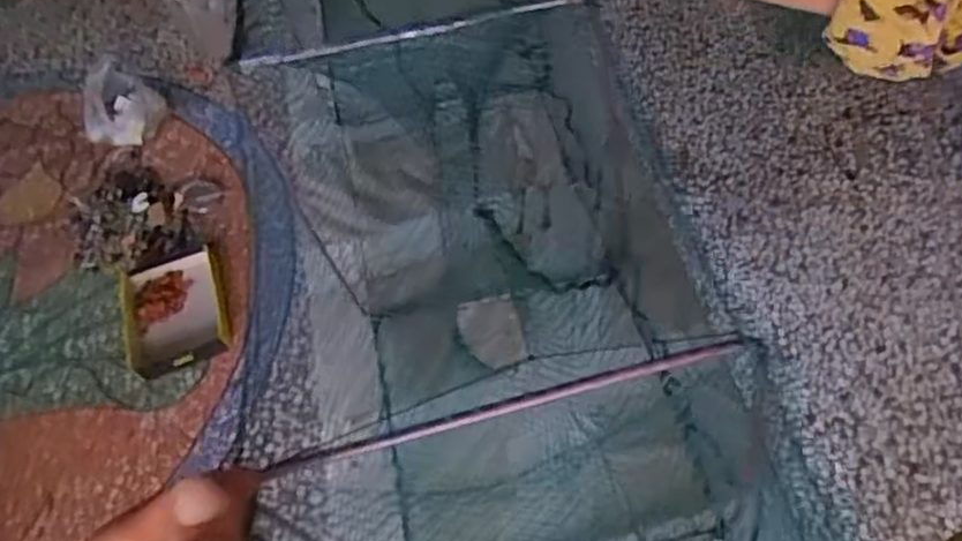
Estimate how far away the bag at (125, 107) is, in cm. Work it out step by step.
Endpoints: (113, 58), (113, 146)
Real size ≈ 18.5 cm
Size in pixels = 146 - 58 = 88 px
Focal length ≈ 810 px
Distance = focal length · real size / size in pixels = 810 · 18.5 / 88 = 170.3 cm
